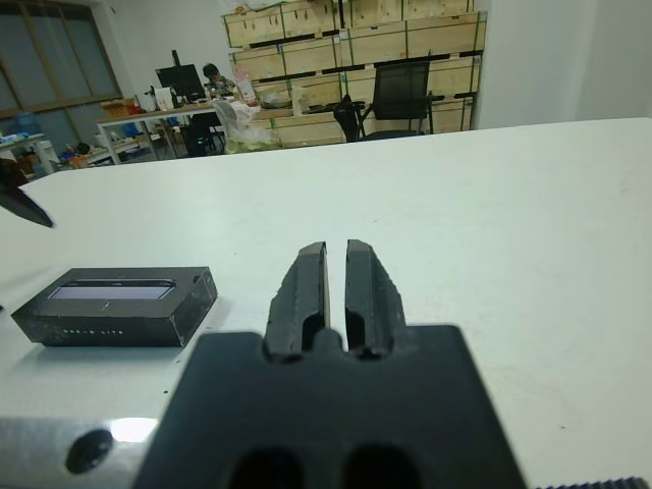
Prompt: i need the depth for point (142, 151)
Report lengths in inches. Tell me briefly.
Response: The estimated depth of point (142, 151) from the camera is 160.4 inches.

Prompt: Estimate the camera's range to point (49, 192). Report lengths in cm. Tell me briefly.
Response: The depth of point (49, 192) is 59.5 centimeters.

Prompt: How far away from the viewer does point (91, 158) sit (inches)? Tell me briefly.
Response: From the lens, point (91, 158) is about 140.9 inches away.

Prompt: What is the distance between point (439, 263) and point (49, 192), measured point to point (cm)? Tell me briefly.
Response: The 3D distance between point (439, 263) and point (49, 192) comes to 76.3 centimeters.

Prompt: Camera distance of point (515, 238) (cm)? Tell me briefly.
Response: The range from the camera to point (515, 238) is 24.9 centimeters.

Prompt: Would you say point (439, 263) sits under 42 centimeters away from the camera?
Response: yes

